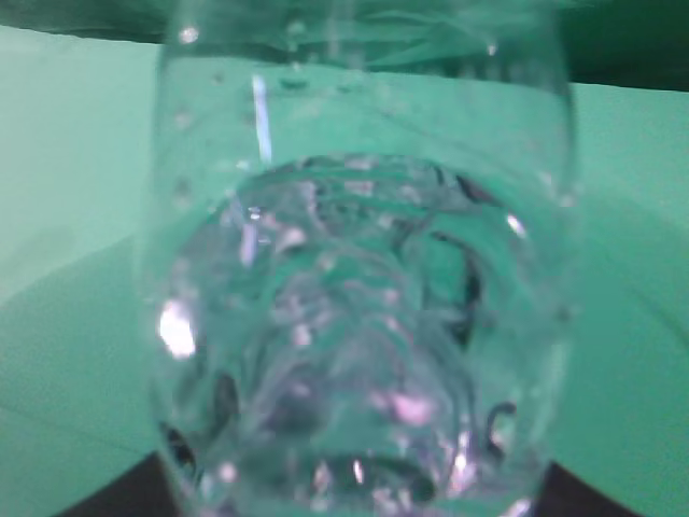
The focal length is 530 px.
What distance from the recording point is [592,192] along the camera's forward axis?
10.84 inches

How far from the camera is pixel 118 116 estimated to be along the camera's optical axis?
38.3 centimetres

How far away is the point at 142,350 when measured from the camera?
0.691 feet

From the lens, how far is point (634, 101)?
355 mm

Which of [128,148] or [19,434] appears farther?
[128,148]

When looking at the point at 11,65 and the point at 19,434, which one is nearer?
the point at 19,434

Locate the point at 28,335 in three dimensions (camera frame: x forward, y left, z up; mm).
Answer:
(219, 131, -39)

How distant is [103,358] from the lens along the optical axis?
0.21 m

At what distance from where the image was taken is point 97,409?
0.621ft

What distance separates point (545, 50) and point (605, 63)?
4.7 centimetres

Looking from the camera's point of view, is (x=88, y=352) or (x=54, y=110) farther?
(x=54, y=110)

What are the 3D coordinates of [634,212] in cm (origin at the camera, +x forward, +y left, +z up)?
(26.0, -14.0, 1.3)

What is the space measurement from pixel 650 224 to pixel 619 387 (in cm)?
10.2

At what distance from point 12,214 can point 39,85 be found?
0.20 meters

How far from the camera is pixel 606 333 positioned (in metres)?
0.20

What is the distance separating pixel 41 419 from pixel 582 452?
0.597 feet

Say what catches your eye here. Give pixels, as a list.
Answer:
- bottle (355,292)

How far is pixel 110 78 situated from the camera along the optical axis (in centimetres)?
44.1
